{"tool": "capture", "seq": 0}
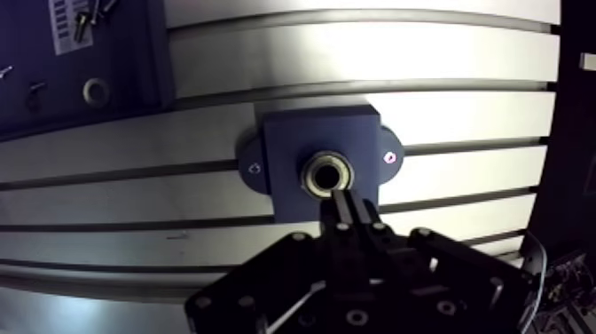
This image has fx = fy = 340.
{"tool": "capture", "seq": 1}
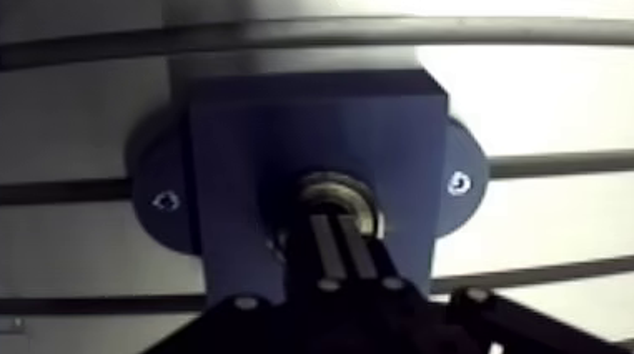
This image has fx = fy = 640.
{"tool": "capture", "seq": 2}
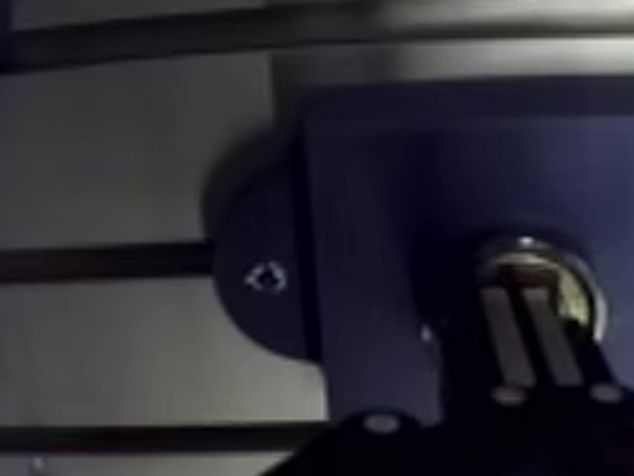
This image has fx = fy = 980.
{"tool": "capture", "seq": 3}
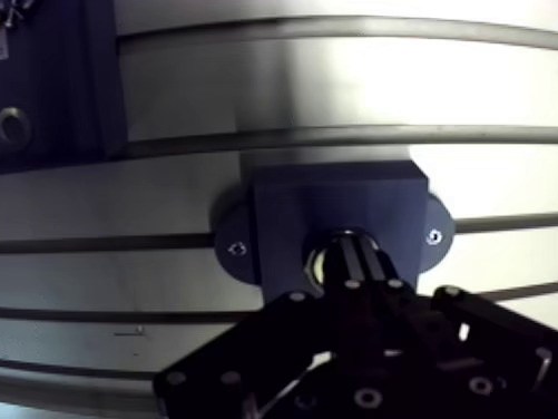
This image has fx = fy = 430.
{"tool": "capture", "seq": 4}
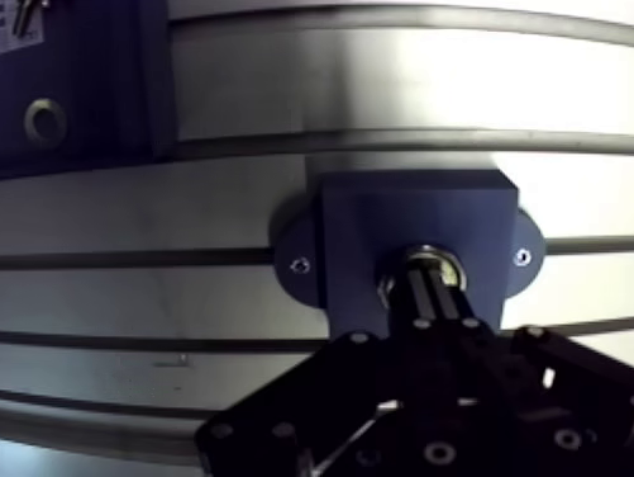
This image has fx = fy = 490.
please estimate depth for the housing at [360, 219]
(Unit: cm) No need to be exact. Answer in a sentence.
From where the picture was taken, the housing at [360, 219] is about 18 cm away.
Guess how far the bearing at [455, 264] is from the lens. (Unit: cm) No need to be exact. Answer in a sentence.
The z-distance from the camera to the bearing at [455, 264] is 18 cm.
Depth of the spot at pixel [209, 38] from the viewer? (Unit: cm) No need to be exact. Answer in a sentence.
The spot at pixel [209, 38] lies at roughly 18 cm from the camera.
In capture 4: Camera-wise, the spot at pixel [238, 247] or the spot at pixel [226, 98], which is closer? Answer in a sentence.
From the camera's viewpoint, the closer of the spot at pixel [238, 247] and the spot at pixel [226, 98] is the spot at pixel [226, 98].
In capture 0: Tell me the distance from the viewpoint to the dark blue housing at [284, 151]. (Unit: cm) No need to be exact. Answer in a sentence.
The dark blue housing at [284, 151] lies at roughly 22 cm from the camera.
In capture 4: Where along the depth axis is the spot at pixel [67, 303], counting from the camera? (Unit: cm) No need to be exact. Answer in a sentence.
The spot at pixel [67, 303] lies at roughly 23 cm from the camera.
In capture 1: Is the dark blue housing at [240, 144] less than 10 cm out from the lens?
No.
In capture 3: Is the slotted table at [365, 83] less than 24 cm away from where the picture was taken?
Yes.
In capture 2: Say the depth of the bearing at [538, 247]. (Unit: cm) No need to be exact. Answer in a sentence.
The z-distance from the camera to the bearing at [538, 247] is 18 cm.
